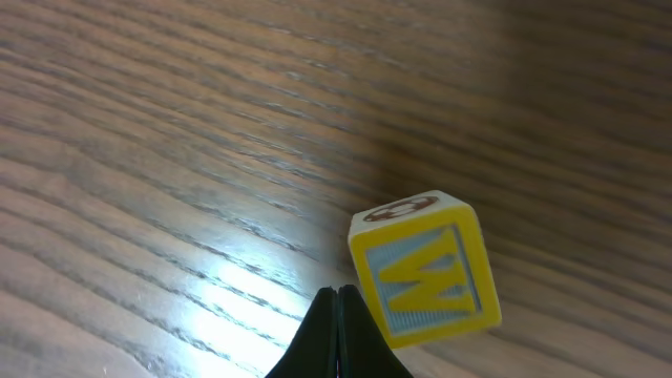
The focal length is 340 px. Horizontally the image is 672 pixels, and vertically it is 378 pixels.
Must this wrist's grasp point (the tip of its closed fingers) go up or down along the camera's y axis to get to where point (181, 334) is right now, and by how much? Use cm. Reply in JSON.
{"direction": "down", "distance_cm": 1.8}

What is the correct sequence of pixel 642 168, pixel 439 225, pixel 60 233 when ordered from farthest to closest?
pixel 60 233, pixel 642 168, pixel 439 225

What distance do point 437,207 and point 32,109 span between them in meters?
0.140

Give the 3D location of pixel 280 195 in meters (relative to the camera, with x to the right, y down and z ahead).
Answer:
(-0.017, 0.003, 0.112)

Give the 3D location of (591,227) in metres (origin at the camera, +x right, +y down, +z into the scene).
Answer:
(0.080, 0.012, 0.104)

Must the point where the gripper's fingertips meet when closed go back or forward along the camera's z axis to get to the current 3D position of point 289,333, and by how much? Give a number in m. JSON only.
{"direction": "forward", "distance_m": 0.022}

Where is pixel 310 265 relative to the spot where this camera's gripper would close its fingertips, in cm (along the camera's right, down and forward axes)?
(-0.7, -0.9, 1.9)

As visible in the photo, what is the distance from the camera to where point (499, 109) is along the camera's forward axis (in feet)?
0.341

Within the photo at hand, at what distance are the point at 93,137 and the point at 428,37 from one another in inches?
4.60

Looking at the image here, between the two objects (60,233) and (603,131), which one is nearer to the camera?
(603,131)

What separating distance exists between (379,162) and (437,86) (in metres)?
0.029

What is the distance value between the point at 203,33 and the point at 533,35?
0.104 meters

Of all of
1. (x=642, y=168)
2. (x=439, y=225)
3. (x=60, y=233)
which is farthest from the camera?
(x=60, y=233)

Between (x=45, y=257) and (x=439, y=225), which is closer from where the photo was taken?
(x=439, y=225)

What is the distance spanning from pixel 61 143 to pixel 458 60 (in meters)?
0.137

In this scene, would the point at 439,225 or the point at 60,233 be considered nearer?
the point at 439,225

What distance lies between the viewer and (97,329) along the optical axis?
12.4cm

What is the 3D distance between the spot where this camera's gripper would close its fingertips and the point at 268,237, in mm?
34

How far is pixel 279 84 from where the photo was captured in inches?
4.32

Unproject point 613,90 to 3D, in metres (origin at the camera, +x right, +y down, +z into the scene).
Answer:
(0.083, -0.029, 0.100)

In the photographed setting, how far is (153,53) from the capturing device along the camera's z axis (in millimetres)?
113

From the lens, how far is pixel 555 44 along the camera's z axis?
0.101 meters

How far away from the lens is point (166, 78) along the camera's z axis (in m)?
0.113

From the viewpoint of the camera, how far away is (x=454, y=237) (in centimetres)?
7.8

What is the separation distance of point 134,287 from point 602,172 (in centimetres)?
15.8

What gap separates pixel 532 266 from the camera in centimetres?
10.6

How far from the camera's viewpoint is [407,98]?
0.106m
